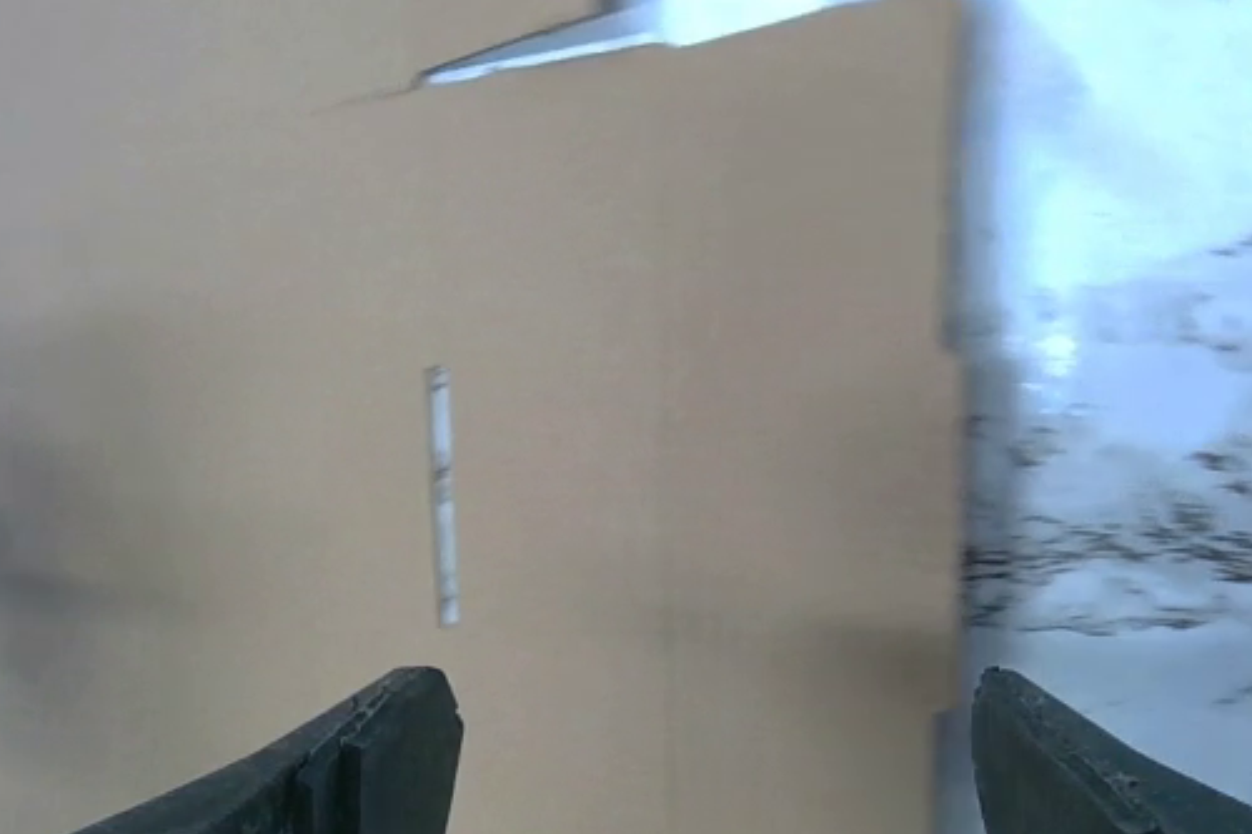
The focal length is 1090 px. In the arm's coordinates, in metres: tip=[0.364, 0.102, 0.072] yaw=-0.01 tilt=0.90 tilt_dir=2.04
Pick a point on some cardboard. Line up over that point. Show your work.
Cardboard: pixel (627, 234)
Where the gripper would land: (883, 629)
Gap right in the image: about -0.055 m
Gap up in the image: about 0.075 m
Image right, in the arm's axes = (cos(yaw), sin(yaw)) = (cos(-0.01), sin(-0.01)) = (1.000, -0.010)
Image up, in the arm's axes = (-sin(yaw), cos(yaw)) = (0.010, 1.000)
Move = gap right * image right + gap up * image up = -0.055 * (1.000, -0.010) + 0.075 * (0.010, 1.000) = (-0.054, 0.076) m
Goal = tip + move = (0.364, 0.102) + (-0.054, 0.076) = (0.310, 0.178) m
Distance to move = sqrt((-0.054)^2 + 0.076^2) = 0.093 m
Lined up already (within 0.02 m)? 0.093 >= 0.02, so no
